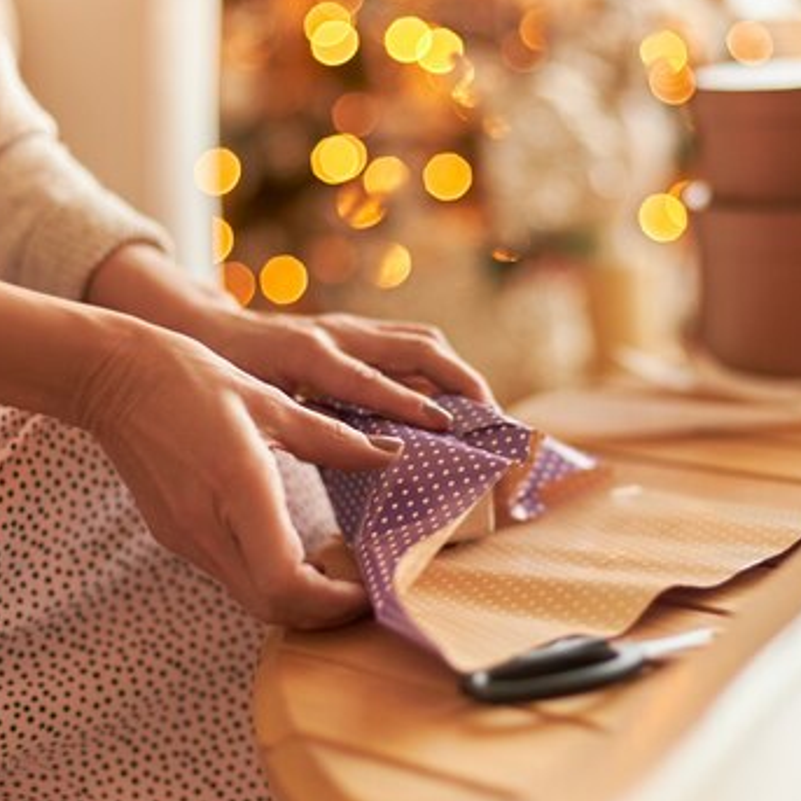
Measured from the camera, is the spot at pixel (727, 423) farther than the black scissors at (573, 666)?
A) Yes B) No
A) Yes
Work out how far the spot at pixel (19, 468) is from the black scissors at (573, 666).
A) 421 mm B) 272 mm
A) 421 mm
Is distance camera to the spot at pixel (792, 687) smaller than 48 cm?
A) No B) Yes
A) No
